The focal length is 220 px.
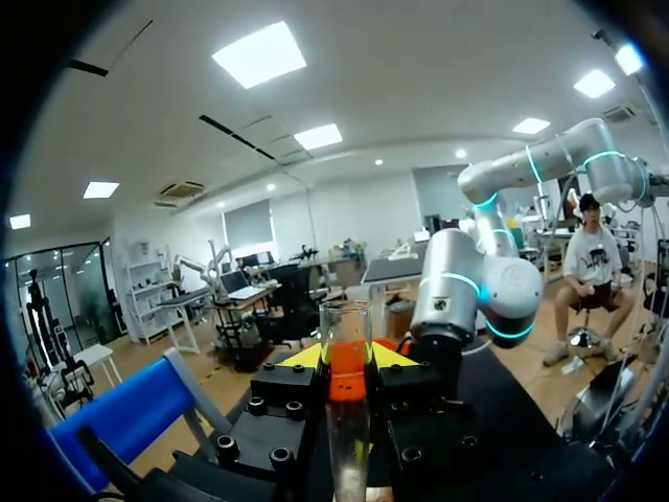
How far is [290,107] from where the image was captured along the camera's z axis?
1.915 meters

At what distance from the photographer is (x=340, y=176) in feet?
15.547

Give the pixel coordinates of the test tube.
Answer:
(347, 429)

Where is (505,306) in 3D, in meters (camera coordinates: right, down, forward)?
(0.226, 0.064, 0.252)

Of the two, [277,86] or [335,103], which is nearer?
[277,86]

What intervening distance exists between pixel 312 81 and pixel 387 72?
2.369ft

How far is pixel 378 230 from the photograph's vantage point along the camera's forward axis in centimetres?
510.5

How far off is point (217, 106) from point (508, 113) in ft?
12.506

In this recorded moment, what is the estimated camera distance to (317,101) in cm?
193.4

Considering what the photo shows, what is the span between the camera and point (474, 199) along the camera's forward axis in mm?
527

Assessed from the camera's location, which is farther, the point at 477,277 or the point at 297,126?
the point at 297,126

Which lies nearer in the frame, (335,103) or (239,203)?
(335,103)

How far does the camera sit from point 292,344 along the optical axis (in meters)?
2.458

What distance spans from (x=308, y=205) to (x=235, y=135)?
3.116 m

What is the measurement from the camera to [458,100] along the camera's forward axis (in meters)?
2.003

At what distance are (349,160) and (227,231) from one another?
12.942ft

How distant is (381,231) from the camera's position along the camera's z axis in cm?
510.2

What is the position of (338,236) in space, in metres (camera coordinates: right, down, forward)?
(-0.182, -0.589, 5.236)
